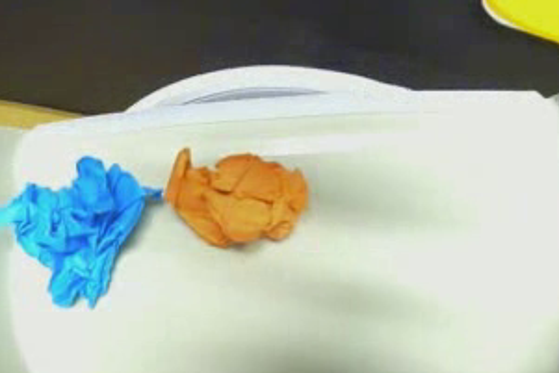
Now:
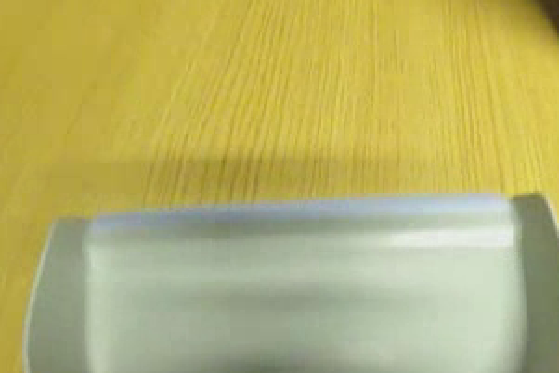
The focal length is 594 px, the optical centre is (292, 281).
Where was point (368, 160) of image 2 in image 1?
out of view
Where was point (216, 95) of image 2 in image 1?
hidden
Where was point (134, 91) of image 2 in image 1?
out of view
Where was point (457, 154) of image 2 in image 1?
out of view
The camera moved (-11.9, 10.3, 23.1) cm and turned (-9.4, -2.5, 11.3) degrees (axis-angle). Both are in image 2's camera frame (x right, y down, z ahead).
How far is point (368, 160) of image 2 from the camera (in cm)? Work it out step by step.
Match in image 1: out of view, so can't triangulate
Depth ~ 26.1 cm
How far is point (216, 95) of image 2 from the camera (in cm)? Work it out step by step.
Match in image 1: hidden, so can't triangulate
Depth ~ 28.6 cm
